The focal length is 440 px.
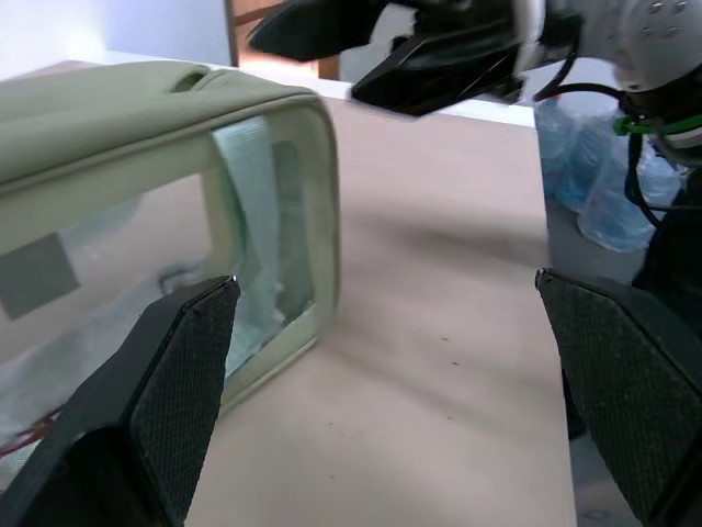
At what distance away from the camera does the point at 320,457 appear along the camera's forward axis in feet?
0.715

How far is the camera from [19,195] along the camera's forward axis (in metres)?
0.124

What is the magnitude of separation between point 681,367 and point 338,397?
20.2 cm

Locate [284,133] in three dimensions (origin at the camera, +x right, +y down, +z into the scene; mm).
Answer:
(-30, -58, 192)

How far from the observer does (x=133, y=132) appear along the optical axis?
142 millimetres

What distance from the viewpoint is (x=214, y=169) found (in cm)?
17.4

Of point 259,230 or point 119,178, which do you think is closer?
point 119,178

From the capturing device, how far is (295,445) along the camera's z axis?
222 mm

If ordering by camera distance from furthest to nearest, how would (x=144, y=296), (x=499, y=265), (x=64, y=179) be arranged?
1. (x=499, y=265)
2. (x=144, y=296)
3. (x=64, y=179)

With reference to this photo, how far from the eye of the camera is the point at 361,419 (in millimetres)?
235

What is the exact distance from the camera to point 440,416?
237 millimetres

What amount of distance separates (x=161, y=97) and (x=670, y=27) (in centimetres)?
25.4

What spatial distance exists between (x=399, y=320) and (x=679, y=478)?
234mm

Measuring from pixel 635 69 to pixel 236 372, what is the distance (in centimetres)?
28.9

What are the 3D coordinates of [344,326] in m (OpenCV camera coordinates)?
(-0.004, 0.042, 0.290)

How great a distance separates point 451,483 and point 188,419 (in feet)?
0.578

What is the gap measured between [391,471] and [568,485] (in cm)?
8.7

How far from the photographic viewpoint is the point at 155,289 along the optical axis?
25.2cm

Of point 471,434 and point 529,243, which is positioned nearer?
point 471,434

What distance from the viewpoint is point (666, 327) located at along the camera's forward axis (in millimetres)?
68

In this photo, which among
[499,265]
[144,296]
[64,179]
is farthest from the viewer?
[499,265]

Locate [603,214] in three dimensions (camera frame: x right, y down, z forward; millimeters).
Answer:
(611, -121, 1041)

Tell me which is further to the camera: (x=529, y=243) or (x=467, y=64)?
(x=529, y=243)
